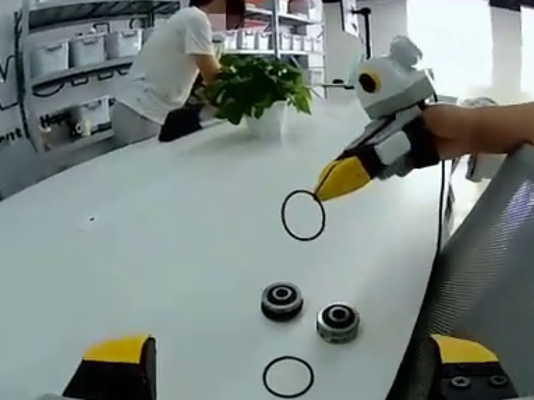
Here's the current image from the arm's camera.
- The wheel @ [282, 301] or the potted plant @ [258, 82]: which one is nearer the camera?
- The wheel
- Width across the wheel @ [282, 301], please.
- 4.3 centimetres
